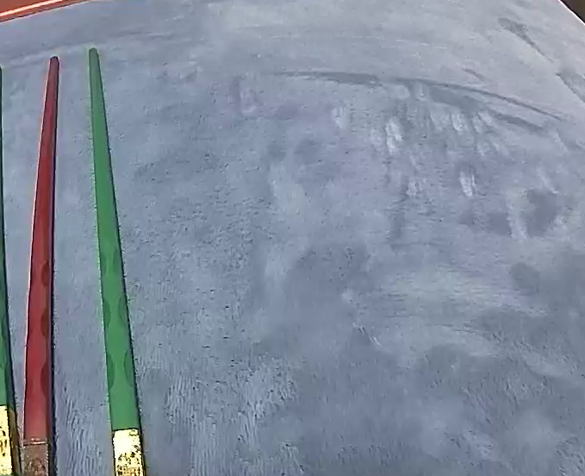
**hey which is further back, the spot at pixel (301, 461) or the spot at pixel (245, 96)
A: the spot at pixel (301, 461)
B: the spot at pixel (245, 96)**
B

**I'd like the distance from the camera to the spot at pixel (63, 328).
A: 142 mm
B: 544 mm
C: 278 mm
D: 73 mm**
A

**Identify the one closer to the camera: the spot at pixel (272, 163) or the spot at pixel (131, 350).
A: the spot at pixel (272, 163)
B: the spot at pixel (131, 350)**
B

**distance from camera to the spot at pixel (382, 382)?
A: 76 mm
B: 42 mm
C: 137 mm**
C

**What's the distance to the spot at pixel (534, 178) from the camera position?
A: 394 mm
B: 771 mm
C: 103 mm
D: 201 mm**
D

